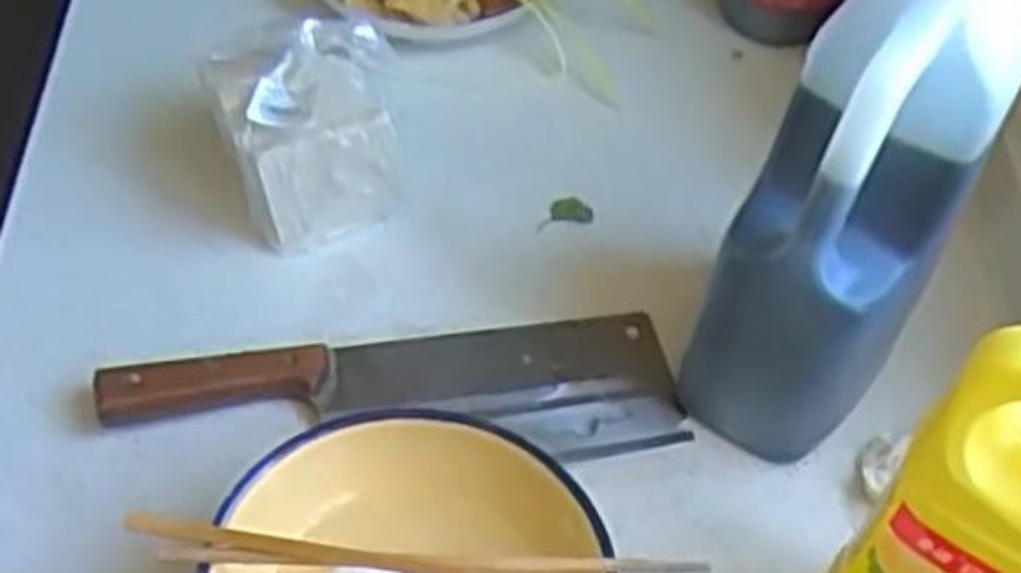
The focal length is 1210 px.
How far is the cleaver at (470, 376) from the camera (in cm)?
62.5
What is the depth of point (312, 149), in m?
0.625
